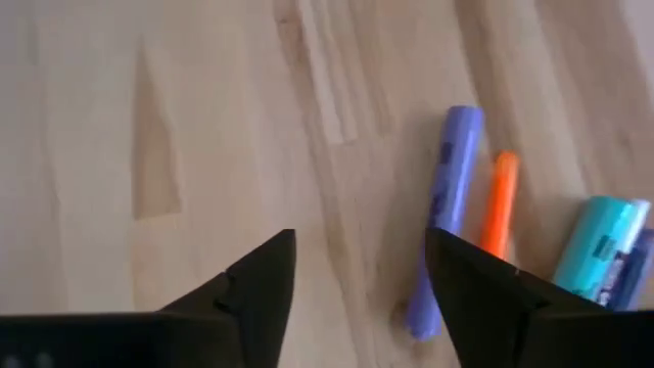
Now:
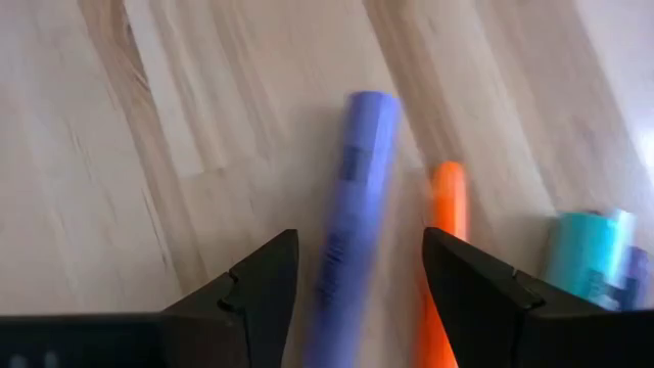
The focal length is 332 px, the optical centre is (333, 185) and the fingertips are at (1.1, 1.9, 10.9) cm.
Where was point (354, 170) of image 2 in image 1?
[449, 158]
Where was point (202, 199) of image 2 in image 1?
[342, 163]
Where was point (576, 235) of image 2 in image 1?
[597, 213]
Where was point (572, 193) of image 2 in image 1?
[603, 183]
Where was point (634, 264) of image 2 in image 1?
[641, 241]
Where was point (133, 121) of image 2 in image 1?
[303, 106]
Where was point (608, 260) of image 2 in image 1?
[621, 235]
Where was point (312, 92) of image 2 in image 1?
[420, 103]
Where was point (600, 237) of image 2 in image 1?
[617, 217]
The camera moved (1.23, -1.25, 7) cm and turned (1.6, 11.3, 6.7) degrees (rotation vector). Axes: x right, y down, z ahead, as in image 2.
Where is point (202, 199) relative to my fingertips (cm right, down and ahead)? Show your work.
In image 1: (342, 163)
Lens distortion: small
Corrected for the turn = (342, 163) rotated by (-1.6, -11.3, -6.7) degrees = (274, 175)
Parallax in x = 274 - 202 = 72 px
Pixels from centre = 274 - 333 = -59 px
Depth = (focal length * move right - pixels from centre * move ahead) / parallax = (332 * 1.23 - (-59) * 7) / 72 = (408.36 - (-413)) / 72 = 821.36 / 72 = 11.4 cm
Right of the camera = (x - centre x) * depth / focal length = (202 - 333) * 11.4 / 332 = -4.5 cm
Down from the camera = (y - centre y) * depth / focal length = (199 - 185) * 11.4 / 332 = 0.5 cm
Offset = (right, down, depth) - fingertips = (-4.5, 0.5, 11.4) - (1.1, 1.9, 10.9) = (-5.6, -1.4, 0.5) cm
Between the fingers? no
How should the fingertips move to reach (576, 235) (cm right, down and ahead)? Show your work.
In image 1: (597, 213)
Lens distortion: small
Corrected for the turn = (597, 213) rotated by (-1.6, -11.3, -6.7) degrees = (506, 195)
Parallax in x = 506 - 576 = -70 px
Pixels from centre = 506 - 333 = 173 px
Depth = (focal length * move right - pixels from centre * move ahead) / parallax = (332 * 1.23 - 173 * 7) / (-70) = (408.36 - 1211) / (-70) = -802.64 / (-70) = 11.5 cm
Right of the camera = (x - centre x) * depth / focal length = (576 - 333) * 11.5 / 332 = 8.4 cm
Down from the camera = (y - centre y) * depth / focal length = (235 - 185) * 11.5 / 332 = 1.7 cm
Offset = (right, down, depth) - fingertips = (8.4, 1.7, 11.5) - (1.1, 1.9, 10.9) = (7.3, -0.2, 0.6) cm
Between the fingers? no
